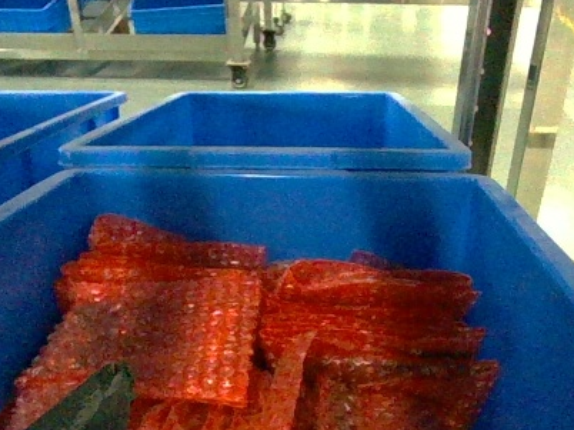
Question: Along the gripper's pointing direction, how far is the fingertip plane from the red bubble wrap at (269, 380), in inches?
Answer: 7.0 inches.

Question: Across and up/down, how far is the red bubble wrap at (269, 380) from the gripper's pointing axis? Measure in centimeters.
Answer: 3.5 centimeters left, 16.9 centimeters down.

